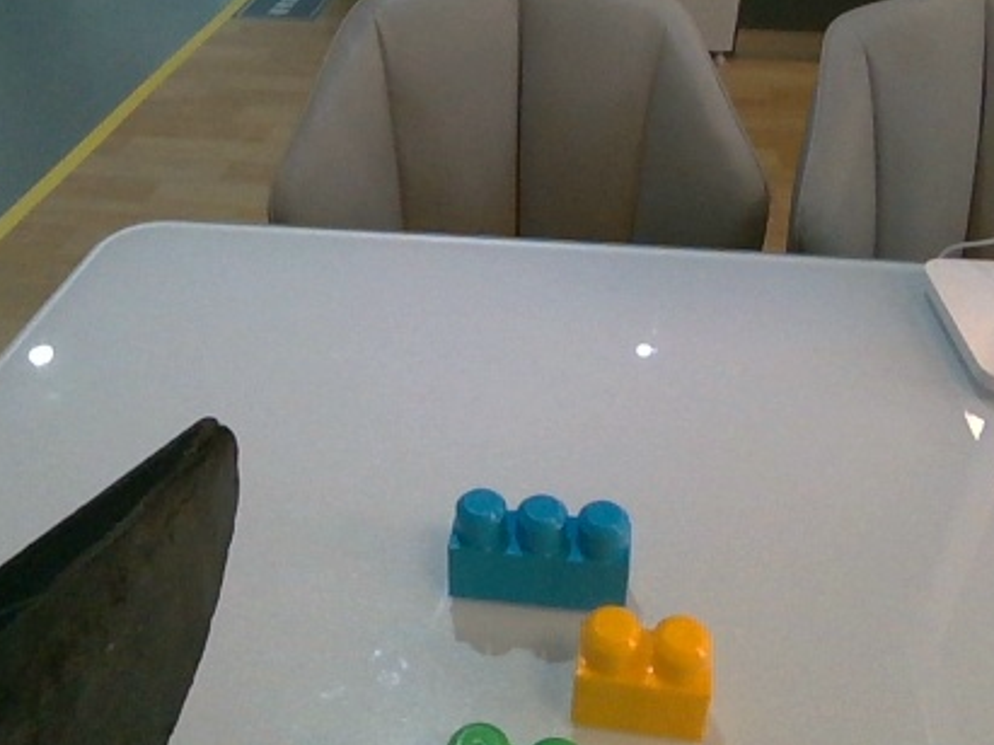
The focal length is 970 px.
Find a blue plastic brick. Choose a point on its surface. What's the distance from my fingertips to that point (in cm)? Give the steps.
Where the fingertips would meet: pixel (623, 460), depth ≈ 10.2 cm
Blue plastic brick: pixel (545, 557), depth ≈ 49.4 cm
Forward = object depth - fingertip depth = 49.4 - 10.2 = 39.2 cm
Right of the fingertips ≈ -0.6 cm
Down from the fingertips ≈ 13.3 cm
Distance = √(forward² + right² + down²) = √(39.2² + (-0.6)² + 13.3²) = 41.4 cm
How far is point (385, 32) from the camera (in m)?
0.934
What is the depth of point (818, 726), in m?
0.459
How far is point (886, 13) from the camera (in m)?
0.937
